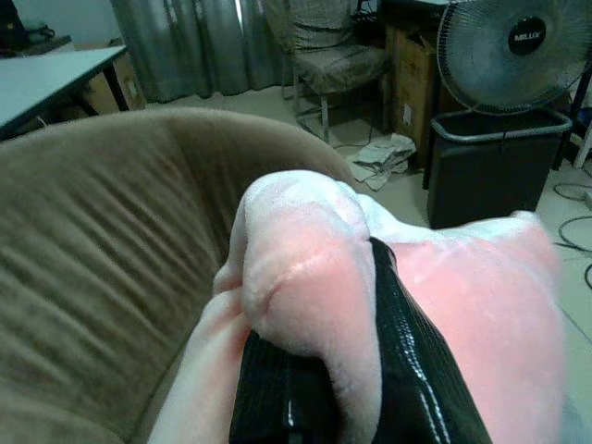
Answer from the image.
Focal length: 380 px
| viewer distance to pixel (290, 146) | 0.704 metres |
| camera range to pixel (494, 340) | 0.108 metres |
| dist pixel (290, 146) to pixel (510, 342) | 0.623 metres |
